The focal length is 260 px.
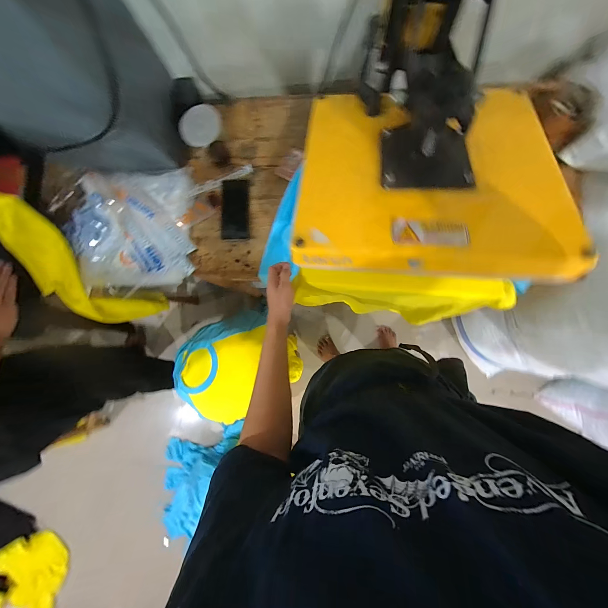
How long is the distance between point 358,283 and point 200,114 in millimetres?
511

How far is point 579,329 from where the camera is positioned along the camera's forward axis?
26.10 inches

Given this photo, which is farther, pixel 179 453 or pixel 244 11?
pixel 179 453

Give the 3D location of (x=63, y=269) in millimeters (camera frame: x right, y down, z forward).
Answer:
(-673, -97, 734)

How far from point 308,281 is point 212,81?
603mm

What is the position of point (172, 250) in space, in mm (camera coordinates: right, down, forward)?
(-350, -142, 700)

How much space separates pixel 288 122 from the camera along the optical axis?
0.756 meters

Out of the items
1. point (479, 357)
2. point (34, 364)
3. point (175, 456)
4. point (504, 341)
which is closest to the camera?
point (34, 364)

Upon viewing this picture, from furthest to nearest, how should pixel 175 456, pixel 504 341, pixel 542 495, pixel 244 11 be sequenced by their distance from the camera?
1. pixel 175 456
2. pixel 504 341
3. pixel 244 11
4. pixel 542 495

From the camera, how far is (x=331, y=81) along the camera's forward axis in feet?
2.276

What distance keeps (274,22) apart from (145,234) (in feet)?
1.964

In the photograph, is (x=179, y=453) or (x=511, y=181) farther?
(x=179, y=453)

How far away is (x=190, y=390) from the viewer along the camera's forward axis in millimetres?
944

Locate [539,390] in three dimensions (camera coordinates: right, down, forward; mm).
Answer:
(1144, 421, 1276)

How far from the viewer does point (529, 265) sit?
0.337m

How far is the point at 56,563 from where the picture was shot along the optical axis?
1.584 meters

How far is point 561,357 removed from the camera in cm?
73.0

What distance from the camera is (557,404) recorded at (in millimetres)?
1195

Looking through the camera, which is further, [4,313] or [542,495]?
[4,313]

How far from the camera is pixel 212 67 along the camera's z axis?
2.123 feet

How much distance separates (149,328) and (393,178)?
1555 millimetres

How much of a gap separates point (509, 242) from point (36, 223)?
1029mm

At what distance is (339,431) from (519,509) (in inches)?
7.64
